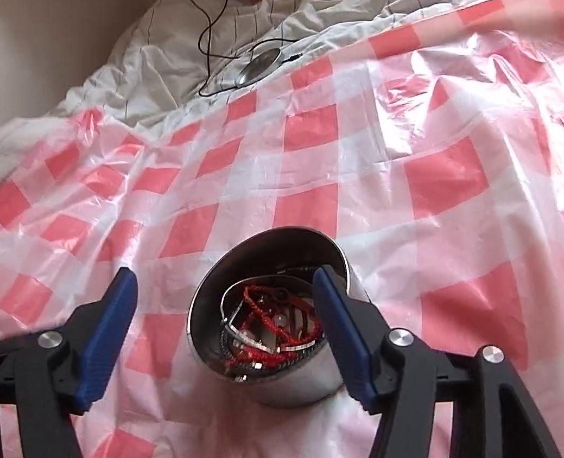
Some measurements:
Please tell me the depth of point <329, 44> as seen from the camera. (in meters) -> About 0.444 meters from the camera.
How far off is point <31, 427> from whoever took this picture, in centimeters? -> Maybe 4.3 centimeters.
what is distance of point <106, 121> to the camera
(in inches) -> Estimated at 19.0 inches.
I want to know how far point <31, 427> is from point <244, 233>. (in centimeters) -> Around 23.8 centimeters, point to point.
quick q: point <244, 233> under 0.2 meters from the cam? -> nope
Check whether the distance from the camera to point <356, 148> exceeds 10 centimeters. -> yep
